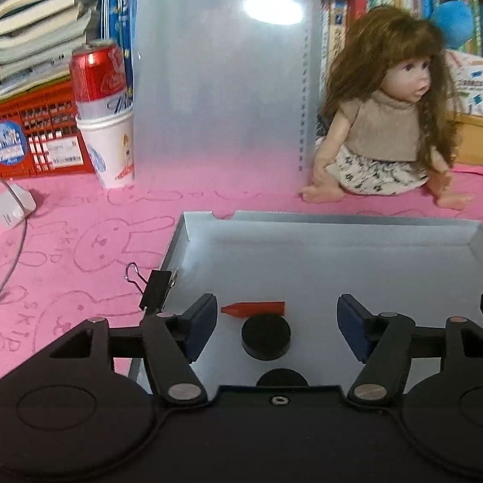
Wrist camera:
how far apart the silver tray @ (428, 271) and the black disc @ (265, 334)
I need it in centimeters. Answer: 16.4 centimeters
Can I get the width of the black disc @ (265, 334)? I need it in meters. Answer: 0.032 meters
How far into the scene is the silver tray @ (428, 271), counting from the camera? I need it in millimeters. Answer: 269 millimeters
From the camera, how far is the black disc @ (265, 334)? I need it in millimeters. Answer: 203 millimeters
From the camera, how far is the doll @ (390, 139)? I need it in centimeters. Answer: 35.8 centimeters
